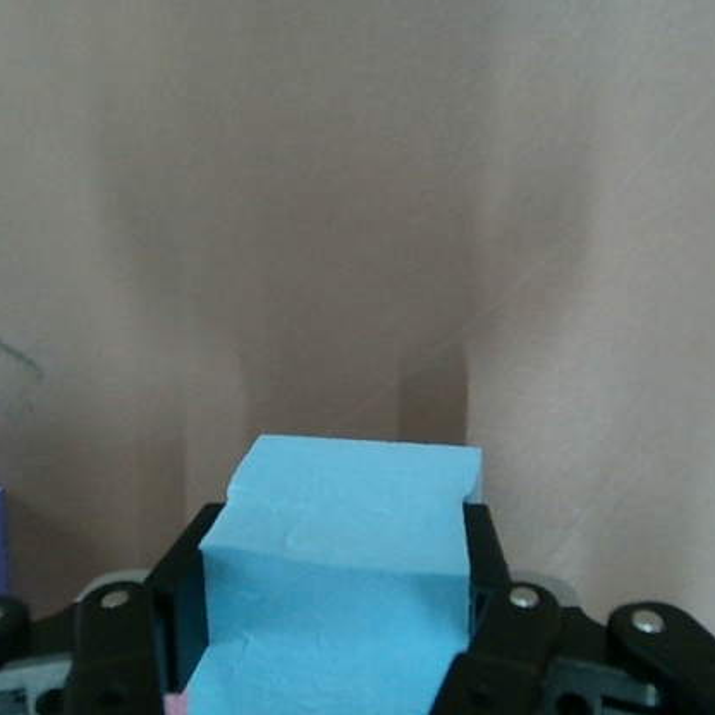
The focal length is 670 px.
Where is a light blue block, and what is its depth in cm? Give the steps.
Pixel: (336, 547)
Endpoints: (206, 572), (469, 590)
Size in pixels = √((469 - 206)² + (590 - 572)²) = 264 px
Real size ≈ 5.2 cm
Depth = focal length · real size / size in pixels = 670 · 5.2 / 264 = 13.2 cm
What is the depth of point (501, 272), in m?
0.196
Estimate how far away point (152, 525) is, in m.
0.229
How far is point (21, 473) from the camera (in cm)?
23.3
